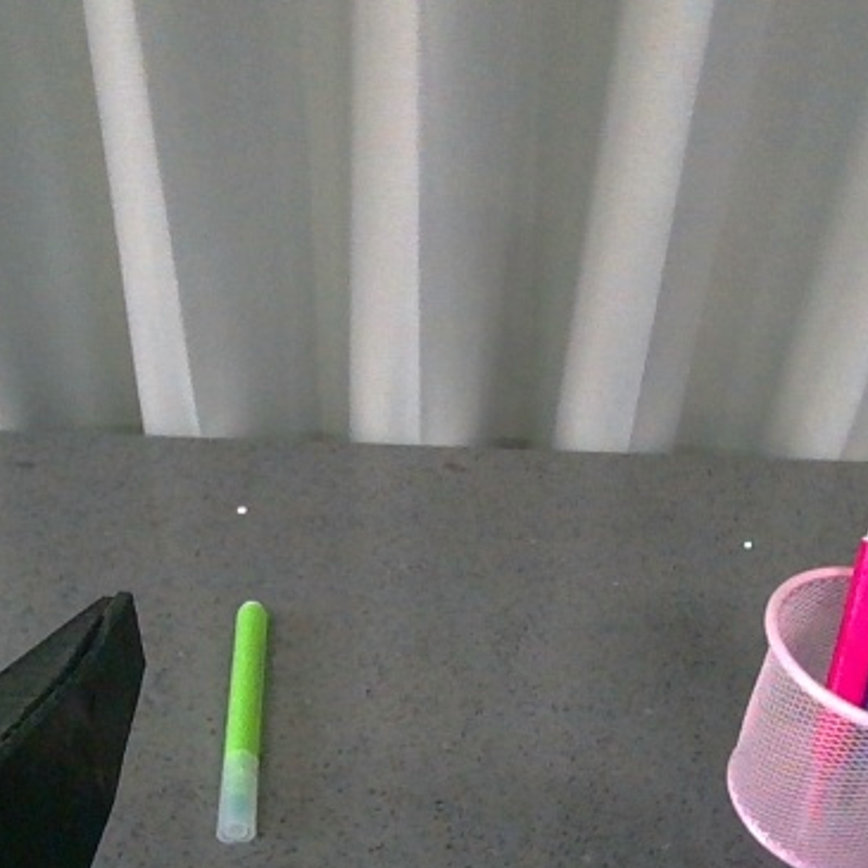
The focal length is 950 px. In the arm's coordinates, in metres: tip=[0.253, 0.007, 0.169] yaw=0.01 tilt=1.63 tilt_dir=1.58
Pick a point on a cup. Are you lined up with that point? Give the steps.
Cup: at (833, 766)
Spot straight below the gripper: below the picture
Error right in the picture: about 0.151 m
Error up in the picture: about 0.182 m
Picture right, in the arm's axes = (cos(yaw), sin(yaw)) = (cos(0.01), sin(0.01)) = (1.000, 0.010)
Picture up, in the arm's axes = (-sin(yaw), cos(yaw)) = (-0.010, 1.000)
Move = error right * picture right + error up * picture up = 0.151 * (1.000, 0.010) + 0.182 * (-0.010, 1.000) = (0.149, 0.184) m
Target = tip + move = (0.253, 0.007) + (0.149, 0.184) = (0.402, 0.191) m
Length of the move = sqrt(0.149^2 + 0.184^2) = 0.237 m
Lined up (within 0.02 m)? 0.237 >= 0.02, so no
